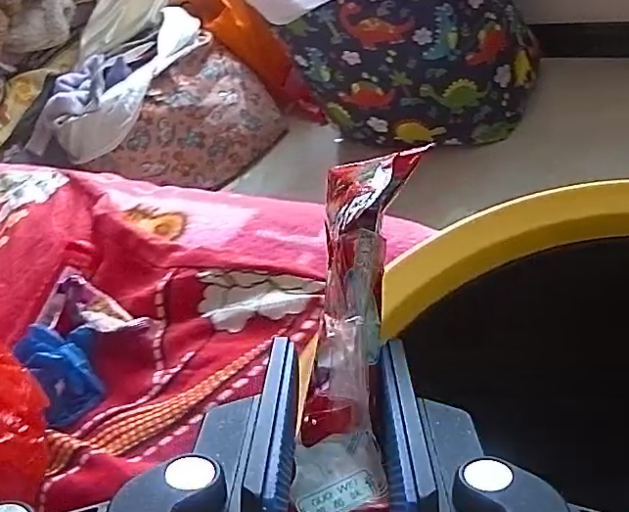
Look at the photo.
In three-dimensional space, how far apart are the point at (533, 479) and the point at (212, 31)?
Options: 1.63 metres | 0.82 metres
1.63 metres
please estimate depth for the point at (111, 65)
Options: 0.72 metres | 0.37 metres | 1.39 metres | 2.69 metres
1.39 metres
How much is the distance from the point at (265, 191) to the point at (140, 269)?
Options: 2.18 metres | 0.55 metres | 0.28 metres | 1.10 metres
1.10 metres
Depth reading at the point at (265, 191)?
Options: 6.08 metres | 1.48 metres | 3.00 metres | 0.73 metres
1.48 metres
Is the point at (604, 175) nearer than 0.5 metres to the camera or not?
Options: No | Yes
No
